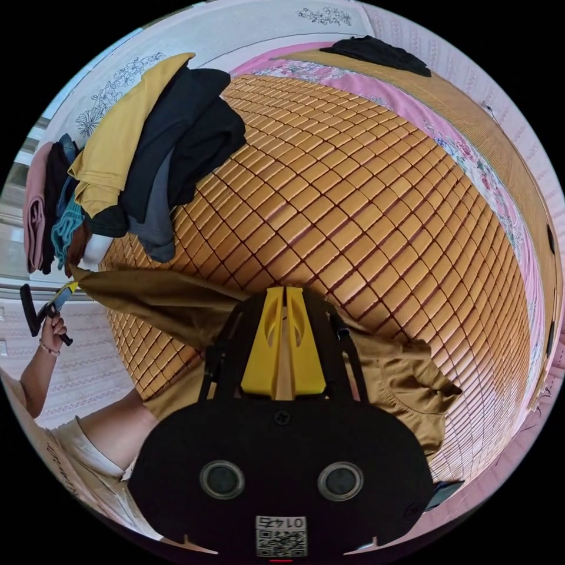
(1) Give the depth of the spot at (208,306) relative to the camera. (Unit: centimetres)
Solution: approximately 23 centimeters
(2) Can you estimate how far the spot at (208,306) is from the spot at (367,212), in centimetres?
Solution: approximately 26 centimeters
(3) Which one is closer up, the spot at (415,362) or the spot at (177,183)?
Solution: the spot at (415,362)
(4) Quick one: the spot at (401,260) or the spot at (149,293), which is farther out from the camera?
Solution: the spot at (149,293)
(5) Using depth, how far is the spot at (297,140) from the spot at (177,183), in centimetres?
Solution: approximately 21 centimeters
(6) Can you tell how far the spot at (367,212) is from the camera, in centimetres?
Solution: approximately 19 centimeters
